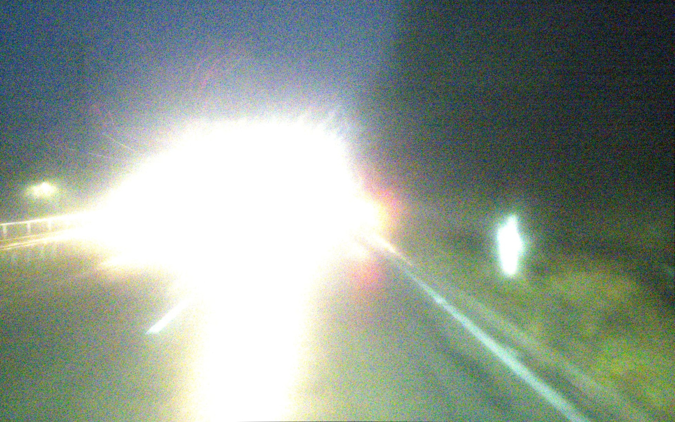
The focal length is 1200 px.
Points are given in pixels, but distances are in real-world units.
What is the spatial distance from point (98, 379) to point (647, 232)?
55.4 feet

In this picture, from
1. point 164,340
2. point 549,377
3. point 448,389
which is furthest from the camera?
point 164,340

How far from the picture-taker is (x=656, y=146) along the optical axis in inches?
1021

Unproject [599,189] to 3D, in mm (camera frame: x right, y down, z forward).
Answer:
(7255, -475, 33121)

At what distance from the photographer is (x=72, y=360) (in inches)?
421

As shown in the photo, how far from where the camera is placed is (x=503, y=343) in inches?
466

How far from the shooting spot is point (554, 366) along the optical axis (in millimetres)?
10385

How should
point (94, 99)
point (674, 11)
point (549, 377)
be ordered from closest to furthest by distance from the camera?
1. point (549, 377)
2. point (674, 11)
3. point (94, 99)

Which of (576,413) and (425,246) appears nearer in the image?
(576,413)

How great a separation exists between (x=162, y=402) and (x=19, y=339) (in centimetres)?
400

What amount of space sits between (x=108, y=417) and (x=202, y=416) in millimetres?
632

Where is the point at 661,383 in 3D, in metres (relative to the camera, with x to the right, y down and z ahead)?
(2.17, 1.17, 8.02)

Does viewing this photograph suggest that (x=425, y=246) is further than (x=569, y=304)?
Yes

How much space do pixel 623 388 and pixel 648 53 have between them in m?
20.4

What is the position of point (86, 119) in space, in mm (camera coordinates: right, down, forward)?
(-8765, -3060, 42421)

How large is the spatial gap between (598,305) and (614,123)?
57.0ft

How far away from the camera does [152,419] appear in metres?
7.91

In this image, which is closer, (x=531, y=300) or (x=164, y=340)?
(x=164, y=340)

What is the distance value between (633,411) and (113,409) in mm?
3498

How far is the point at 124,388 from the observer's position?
29.8 ft

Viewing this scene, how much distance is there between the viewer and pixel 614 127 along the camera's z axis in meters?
28.2

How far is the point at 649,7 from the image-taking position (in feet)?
87.0

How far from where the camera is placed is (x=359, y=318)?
1407 cm
